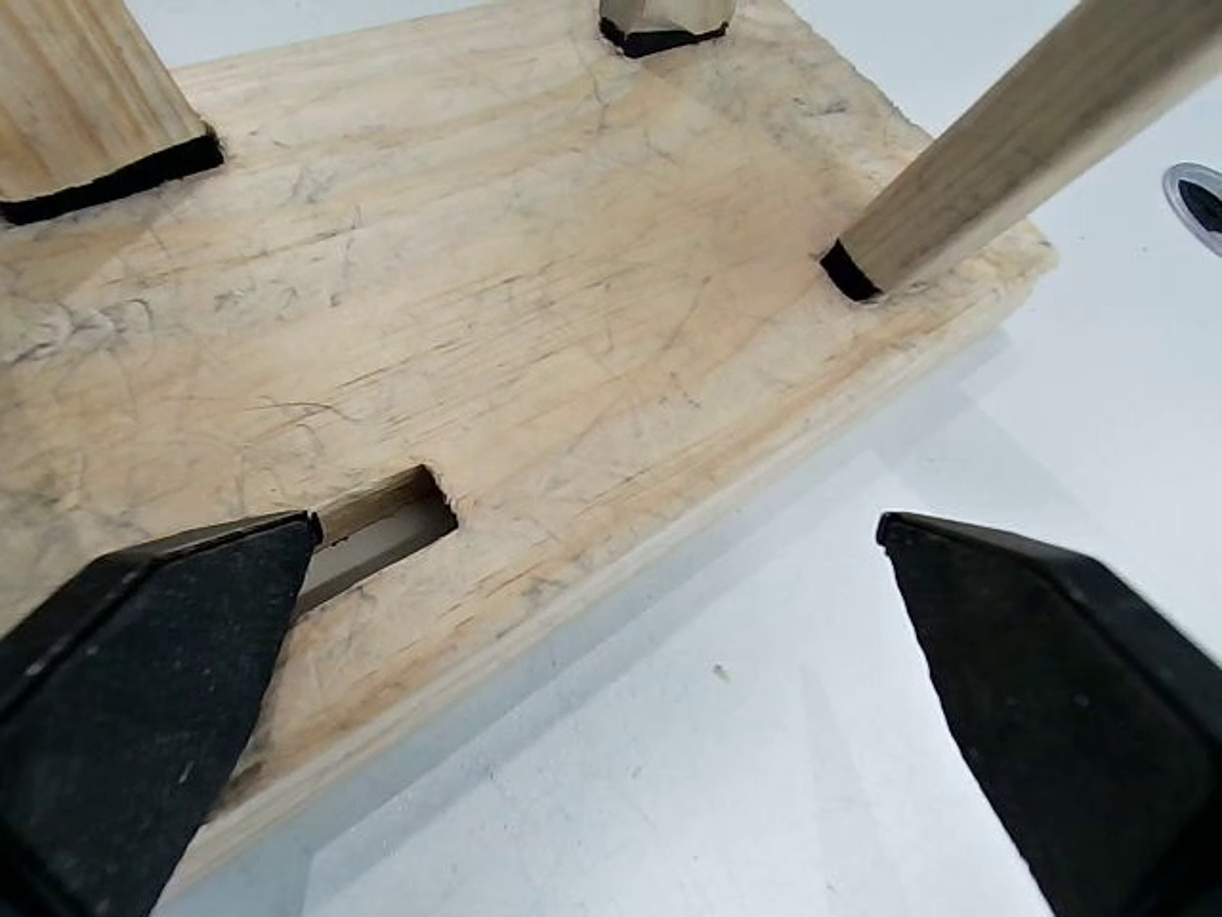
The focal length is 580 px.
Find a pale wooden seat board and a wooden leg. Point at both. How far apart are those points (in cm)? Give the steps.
Pale wooden seat board: at (499, 253), depth ≈ 12.3 cm
Wooden leg: at (1117, 62), depth ≈ 9.0 cm
Offset across the image ≈ 10.5 cm
Depth offset = 12.3 - 9.0 = 3.3 cm
Straight-line distance = sqrt(offset across the image^2 + depth offset^2) = sqrt(10.5^2 + 3.3^2) = 11.0 cm
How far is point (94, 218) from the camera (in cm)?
12.3
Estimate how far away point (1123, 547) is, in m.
0.147
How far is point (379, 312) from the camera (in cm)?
11.4
